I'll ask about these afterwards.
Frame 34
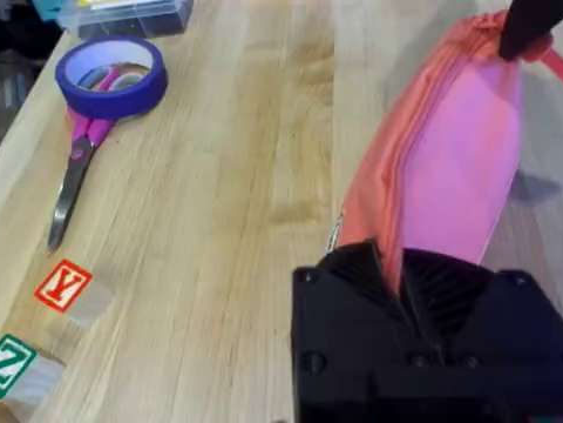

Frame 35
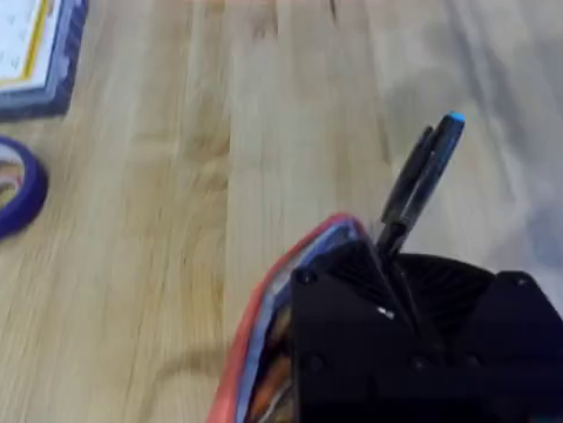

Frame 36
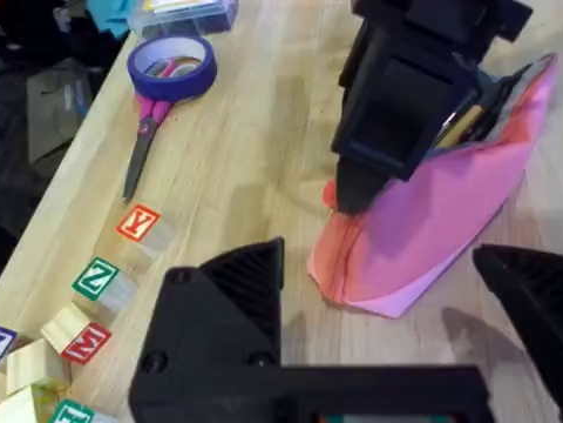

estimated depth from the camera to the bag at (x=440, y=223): 27 cm
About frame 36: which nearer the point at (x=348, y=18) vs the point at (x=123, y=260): the point at (x=123, y=260)
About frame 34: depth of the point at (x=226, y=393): 25 cm
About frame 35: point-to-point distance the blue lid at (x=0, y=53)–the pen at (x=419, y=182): 42 cm
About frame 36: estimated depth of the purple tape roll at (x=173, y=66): 51 cm
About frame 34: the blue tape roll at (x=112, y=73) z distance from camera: 43 cm
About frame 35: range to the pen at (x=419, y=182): 19 cm
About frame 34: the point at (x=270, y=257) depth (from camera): 30 cm
